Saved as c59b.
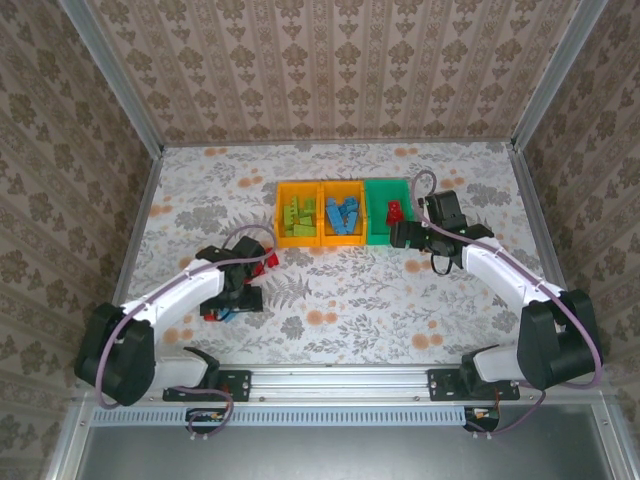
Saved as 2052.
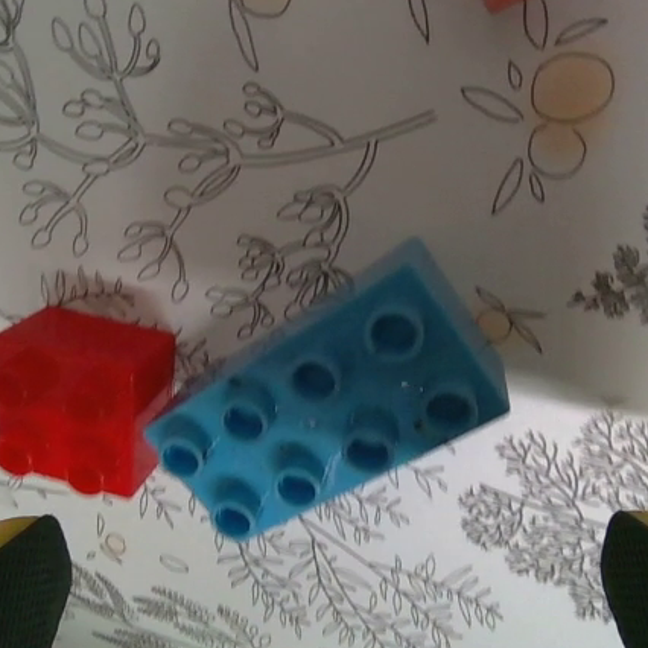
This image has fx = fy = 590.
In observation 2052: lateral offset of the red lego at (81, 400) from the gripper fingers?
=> 1.9 in left
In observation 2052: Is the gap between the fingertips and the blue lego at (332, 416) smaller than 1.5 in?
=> yes
